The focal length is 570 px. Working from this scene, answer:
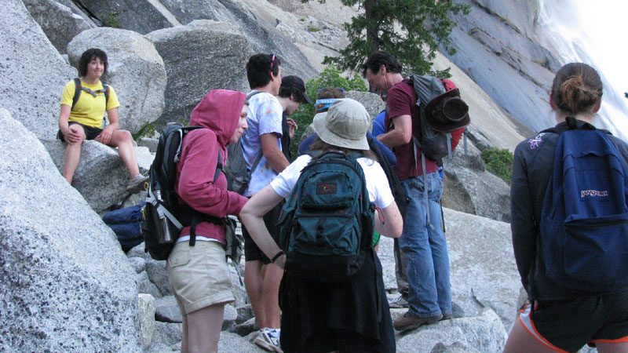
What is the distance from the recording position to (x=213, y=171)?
2.97 metres

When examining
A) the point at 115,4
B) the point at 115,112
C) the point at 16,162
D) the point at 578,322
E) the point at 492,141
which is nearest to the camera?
the point at 578,322

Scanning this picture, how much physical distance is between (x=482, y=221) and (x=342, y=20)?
2653 cm

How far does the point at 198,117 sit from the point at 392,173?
128 cm

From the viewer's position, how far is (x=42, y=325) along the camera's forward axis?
8.30 feet

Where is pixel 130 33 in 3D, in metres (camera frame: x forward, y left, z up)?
(9.20, 2.98, 2.33)

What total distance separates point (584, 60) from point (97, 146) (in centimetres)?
4400

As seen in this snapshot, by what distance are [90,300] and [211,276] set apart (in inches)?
23.2

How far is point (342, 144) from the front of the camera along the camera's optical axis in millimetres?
2645

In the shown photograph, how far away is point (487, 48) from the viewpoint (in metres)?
36.0

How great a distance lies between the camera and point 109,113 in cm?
601

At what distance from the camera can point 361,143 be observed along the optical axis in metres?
2.69

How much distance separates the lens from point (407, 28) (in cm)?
1655

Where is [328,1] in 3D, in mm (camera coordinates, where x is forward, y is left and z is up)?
(33656, -865, 10398)

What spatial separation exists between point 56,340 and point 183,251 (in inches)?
28.1

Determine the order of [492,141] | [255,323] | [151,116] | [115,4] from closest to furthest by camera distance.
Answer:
1. [255,323]
2. [151,116]
3. [115,4]
4. [492,141]

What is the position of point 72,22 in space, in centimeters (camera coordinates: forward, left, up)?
(1056, 451, 288)

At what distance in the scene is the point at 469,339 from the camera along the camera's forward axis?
3.96 metres

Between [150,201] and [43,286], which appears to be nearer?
[43,286]

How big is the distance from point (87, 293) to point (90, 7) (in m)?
13.2

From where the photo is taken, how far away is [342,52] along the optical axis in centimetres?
1708

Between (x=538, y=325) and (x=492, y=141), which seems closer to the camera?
(x=538, y=325)

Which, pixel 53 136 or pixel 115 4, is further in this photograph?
pixel 115 4
